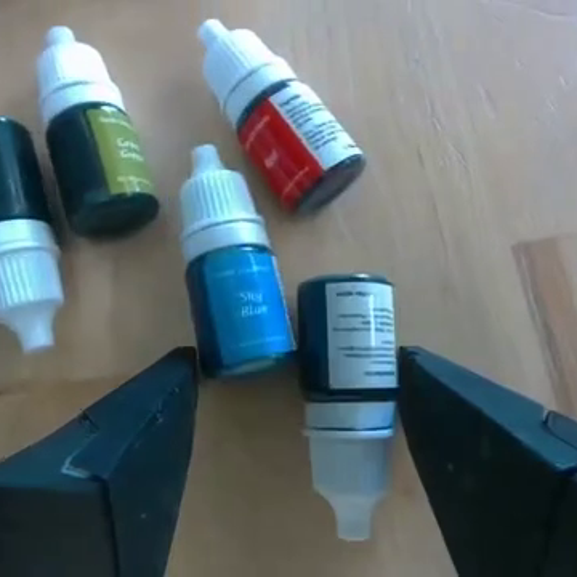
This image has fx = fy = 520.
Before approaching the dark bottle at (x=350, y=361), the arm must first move one centimetre to the right and one centimetre up.
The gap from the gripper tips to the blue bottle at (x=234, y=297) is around three centimetres.
